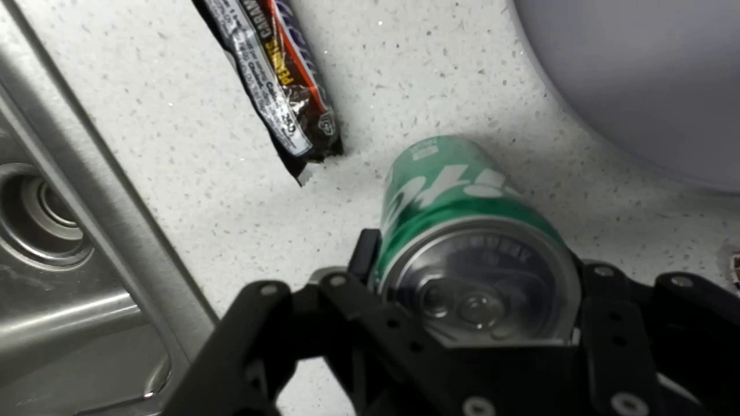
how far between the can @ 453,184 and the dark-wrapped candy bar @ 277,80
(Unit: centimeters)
approx 9.3 centimeters
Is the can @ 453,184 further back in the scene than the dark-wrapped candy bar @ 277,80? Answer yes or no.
No
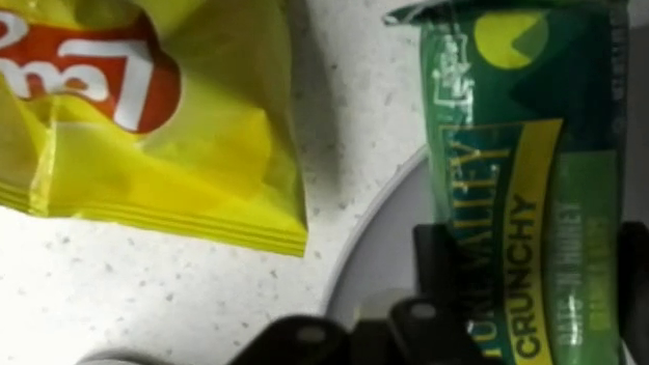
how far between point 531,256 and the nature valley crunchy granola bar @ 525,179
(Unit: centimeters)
approx 1.6 centimeters
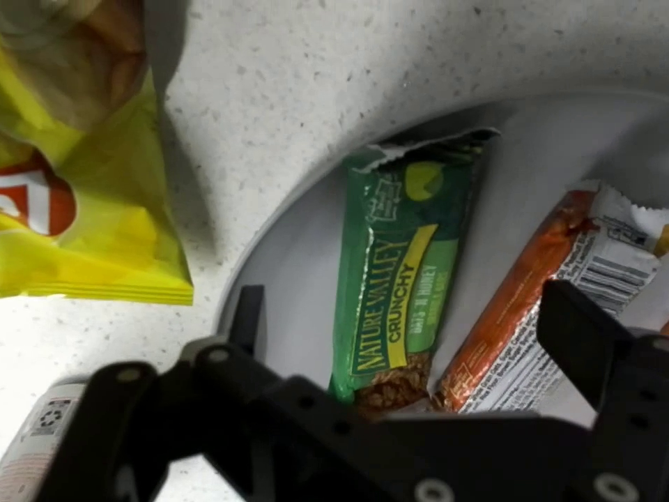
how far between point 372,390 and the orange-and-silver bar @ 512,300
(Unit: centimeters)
approx 6.7 centimeters
